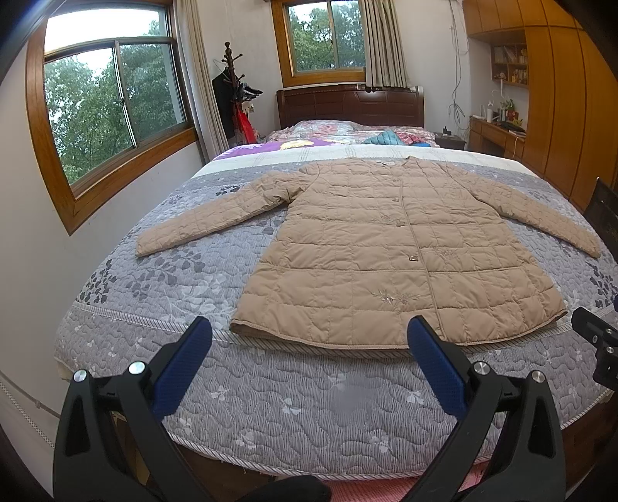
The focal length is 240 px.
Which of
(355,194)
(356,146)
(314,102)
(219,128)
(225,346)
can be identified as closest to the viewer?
(225,346)

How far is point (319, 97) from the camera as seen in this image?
2.417m

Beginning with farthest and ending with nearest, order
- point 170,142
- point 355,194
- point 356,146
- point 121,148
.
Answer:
point 170,142, point 121,148, point 356,146, point 355,194

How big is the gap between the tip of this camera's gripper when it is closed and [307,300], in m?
0.171

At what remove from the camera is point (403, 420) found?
18.2 cm

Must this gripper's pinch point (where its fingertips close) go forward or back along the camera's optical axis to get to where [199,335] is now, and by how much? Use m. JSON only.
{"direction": "back", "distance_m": 0.036}

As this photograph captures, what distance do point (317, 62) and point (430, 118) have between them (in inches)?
62.16

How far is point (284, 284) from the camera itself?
32.4cm

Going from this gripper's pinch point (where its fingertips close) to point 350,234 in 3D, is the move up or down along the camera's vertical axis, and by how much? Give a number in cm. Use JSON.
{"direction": "up", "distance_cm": 6.5}

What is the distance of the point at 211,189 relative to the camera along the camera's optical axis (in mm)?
678

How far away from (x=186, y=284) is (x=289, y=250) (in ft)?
0.634

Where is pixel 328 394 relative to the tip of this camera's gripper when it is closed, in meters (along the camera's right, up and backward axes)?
(0.019, -0.116, -0.089)

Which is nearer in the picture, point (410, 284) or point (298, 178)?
point (410, 284)

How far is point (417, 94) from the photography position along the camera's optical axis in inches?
84.88

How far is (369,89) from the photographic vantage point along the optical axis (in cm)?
224.9

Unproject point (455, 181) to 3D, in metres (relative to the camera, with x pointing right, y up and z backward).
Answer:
(0.378, 0.189, -0.518)

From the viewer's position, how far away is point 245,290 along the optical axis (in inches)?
12.30

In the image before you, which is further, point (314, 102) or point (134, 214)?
point (314, 102)

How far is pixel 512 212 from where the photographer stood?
0.392m

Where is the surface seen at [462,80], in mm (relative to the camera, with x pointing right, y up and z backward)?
(1897, 2179, -1900)

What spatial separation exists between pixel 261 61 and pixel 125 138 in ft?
6.708

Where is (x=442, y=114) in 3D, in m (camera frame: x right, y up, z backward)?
(1.657, 1.765, -2.280)

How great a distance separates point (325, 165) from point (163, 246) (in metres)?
0.482

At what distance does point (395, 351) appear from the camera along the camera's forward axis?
0.795ft

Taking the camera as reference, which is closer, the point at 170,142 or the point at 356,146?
the point at 356,146

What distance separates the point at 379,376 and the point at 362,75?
304.1 centimetres

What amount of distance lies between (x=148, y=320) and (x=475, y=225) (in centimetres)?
61.2
